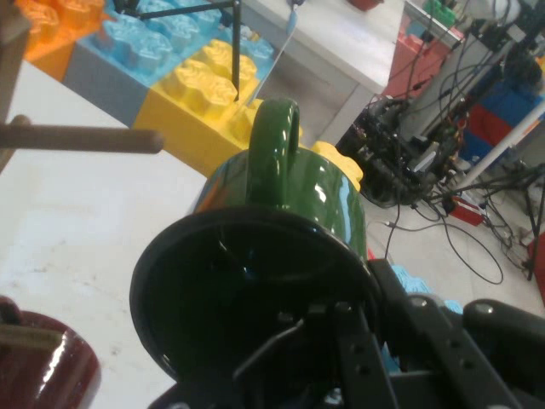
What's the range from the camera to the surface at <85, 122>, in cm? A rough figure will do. 64 centimetres
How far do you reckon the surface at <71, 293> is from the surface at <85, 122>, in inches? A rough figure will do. 10 inches
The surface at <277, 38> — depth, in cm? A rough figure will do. 123 centimetres
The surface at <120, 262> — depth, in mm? 521 millimetres
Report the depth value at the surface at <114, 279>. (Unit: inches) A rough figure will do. 20 inches
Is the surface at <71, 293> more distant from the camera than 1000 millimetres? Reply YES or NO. NO
